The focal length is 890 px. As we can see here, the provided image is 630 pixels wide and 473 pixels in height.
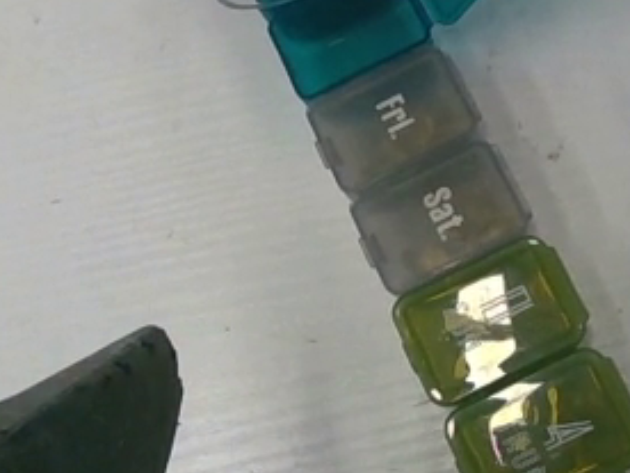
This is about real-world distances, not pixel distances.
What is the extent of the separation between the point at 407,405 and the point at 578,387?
0.162 feet

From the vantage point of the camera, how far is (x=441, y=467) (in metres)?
0.218

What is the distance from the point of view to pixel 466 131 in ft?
0.708

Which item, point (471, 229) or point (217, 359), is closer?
point (471, 229)

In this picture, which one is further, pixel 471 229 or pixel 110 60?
pixel 110 60

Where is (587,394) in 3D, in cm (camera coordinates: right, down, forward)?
(6.0, 3.5, 19.0)

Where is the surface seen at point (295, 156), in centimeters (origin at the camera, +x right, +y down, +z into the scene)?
(-0.5, -2.2, 25.2)

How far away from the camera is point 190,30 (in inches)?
10.73

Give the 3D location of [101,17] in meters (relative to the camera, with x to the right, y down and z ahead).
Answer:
(-0.064, -0.066, 0.282)

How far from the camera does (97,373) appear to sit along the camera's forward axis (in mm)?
126

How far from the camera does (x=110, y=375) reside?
126mm

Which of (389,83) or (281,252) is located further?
(281,252)

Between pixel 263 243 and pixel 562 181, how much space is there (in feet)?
0.271

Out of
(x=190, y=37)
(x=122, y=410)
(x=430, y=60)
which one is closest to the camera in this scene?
(x=122, y=410)

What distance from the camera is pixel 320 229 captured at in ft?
0.802

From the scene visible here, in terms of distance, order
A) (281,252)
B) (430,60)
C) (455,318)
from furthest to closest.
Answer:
1. (281,252)
2. (430,60)
3. (455,318)

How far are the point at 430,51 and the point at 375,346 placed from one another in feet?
0.252

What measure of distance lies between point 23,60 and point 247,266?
100mm

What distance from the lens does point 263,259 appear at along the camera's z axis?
0.247 m

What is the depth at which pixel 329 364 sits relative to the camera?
0.233 meters

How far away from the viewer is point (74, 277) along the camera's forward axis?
261 millimetres

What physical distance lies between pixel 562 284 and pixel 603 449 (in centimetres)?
3.8

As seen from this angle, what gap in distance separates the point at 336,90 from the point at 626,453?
0.371ft
